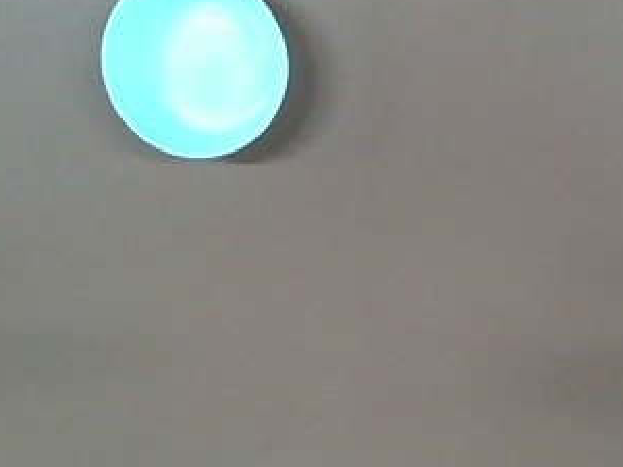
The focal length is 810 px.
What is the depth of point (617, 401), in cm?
59.7
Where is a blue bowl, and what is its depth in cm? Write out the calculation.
Position in the image: (194, 42)
Endpoints: (102, 62), (287, 62)
Apparent span = 287 - 102 = 185 px
True span ≈ 11.8 cm
Distance = focal length * true span / apparent span = 810 * 11.8 / 185 = 51.7 cm
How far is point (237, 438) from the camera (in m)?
0.608
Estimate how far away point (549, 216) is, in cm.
57.0
